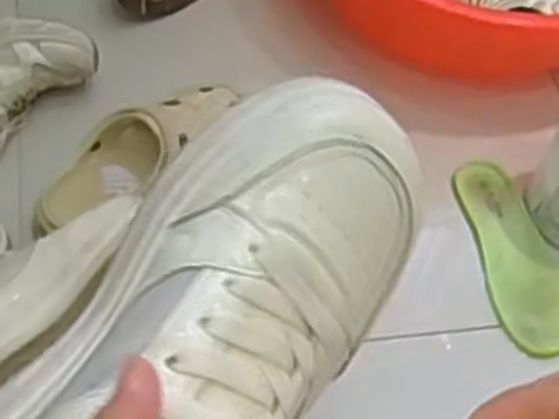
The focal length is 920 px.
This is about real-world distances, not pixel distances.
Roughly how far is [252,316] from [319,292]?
0.107 feet

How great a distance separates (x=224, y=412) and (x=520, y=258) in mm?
690

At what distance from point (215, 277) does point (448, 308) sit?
0.736 m

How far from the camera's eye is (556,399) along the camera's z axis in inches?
10.20

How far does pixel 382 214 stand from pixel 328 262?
0.098 feet

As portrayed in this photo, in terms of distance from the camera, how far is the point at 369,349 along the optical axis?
2.984 feet

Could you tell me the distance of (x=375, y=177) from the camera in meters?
0.338

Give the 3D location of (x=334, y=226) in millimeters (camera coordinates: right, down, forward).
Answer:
(19, 6, 332)

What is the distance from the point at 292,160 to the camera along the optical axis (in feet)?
1.066

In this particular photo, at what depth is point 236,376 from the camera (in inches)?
11.55

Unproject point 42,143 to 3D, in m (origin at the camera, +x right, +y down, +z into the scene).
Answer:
(-0.260, -0.072, 0.987)

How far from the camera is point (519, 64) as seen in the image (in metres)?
1.021

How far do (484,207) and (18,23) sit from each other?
0.514 m

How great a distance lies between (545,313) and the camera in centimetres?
88.8

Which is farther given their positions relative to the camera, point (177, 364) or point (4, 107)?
point (4, 107)

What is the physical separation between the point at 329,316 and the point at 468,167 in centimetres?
69.1

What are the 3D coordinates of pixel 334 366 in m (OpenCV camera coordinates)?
(0.020, 0.058, 0.346)

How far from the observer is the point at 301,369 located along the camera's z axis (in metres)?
0.317

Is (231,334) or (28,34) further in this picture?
(28,34)

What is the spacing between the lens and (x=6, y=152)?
0.922 metres

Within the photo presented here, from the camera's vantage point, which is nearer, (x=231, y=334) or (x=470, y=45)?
(x=231, y=334)
